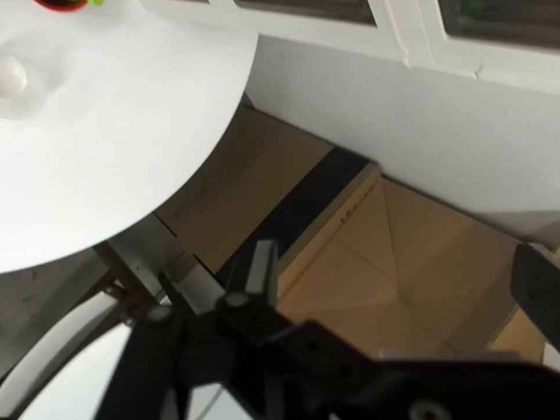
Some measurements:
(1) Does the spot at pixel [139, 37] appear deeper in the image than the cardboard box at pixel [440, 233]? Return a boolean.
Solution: false
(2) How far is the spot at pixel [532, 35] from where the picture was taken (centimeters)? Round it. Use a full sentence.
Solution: The spot at pixel [532, 35] appears at a camera distance of 24 centimeters.
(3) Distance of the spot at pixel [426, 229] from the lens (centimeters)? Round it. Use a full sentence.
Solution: Seen from the camera, the spot at pixel [426, 229] lies at a depth of 118 centimeters.
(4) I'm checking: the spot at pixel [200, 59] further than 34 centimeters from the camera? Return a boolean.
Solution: true
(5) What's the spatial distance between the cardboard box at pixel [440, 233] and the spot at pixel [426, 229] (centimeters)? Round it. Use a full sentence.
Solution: The distance of the cardboard box at pixel [440, 233] from the spot at pixel [426, 229] is about 4 centimeters.
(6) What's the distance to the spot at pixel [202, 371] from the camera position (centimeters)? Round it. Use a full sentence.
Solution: From the lens, the spot at pixel [202, 371] is about 11 centimeters away.
